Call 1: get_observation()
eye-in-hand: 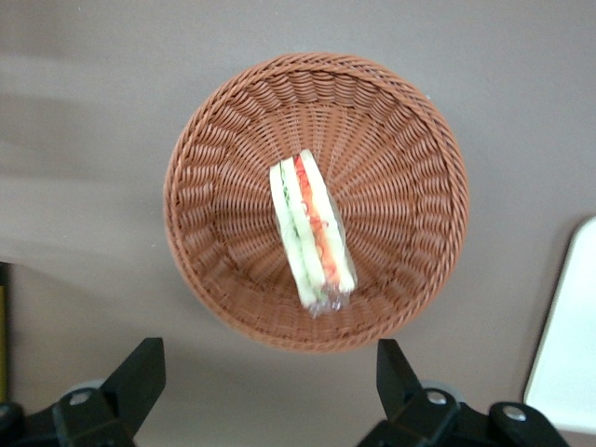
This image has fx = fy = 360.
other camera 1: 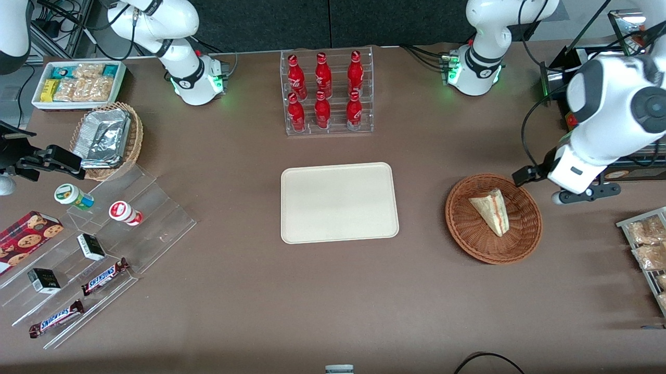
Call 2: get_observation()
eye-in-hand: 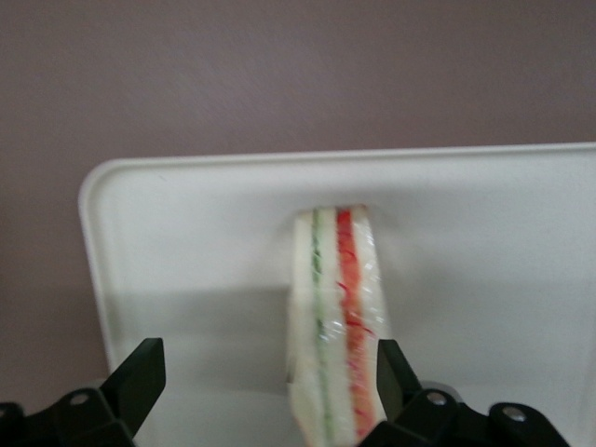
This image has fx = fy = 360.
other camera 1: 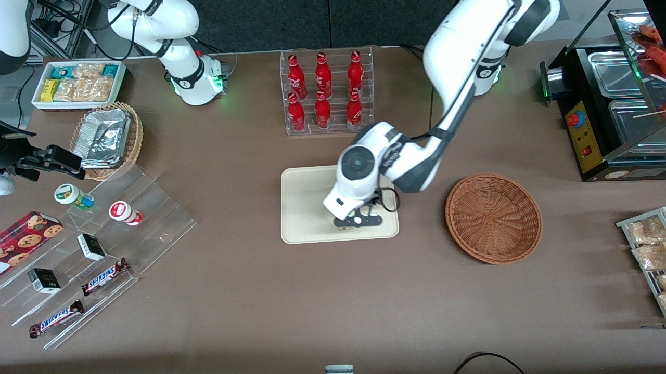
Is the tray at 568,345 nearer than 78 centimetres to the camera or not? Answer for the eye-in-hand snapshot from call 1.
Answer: Yes.
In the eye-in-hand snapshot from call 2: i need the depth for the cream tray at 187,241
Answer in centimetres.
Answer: 25.6
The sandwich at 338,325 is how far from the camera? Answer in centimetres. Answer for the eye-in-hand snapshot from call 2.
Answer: 19.9
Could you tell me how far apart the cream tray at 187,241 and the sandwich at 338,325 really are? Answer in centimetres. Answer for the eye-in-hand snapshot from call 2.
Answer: 12.4
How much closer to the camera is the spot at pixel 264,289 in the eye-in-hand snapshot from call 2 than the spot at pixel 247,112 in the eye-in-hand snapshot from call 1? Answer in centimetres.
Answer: 8.8
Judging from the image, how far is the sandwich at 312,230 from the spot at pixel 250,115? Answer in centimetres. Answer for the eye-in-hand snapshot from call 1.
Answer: 14.0
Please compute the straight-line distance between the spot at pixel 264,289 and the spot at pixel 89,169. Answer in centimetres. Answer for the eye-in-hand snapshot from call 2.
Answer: 14.6
